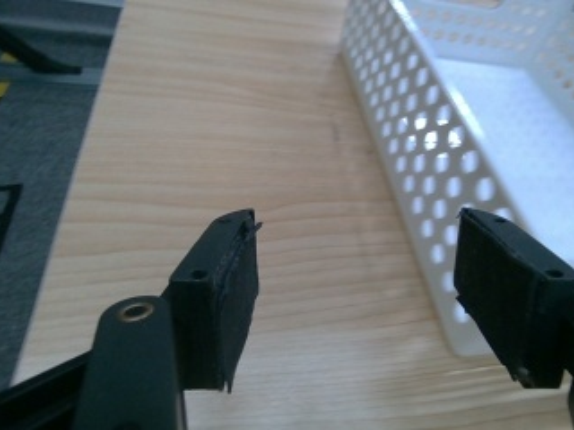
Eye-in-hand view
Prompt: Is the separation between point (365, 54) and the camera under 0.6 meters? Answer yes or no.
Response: yes

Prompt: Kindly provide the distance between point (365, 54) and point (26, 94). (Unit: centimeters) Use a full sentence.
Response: The segment joining point (365, 54) and point (26, 94) has a length of 111.9 centimeters.

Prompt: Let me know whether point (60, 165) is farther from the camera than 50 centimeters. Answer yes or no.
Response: yes

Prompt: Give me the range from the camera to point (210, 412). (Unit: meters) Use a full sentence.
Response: The camera is separated from point (210, 412) by 0.148 meters.

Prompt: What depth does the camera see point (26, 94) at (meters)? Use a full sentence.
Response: From the viewpoint of this photo, point (26, 94) is 1.081 meters away.

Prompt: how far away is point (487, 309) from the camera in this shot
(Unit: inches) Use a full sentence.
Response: Measured from the camera, point (487, 309) is 3.4 inches away.

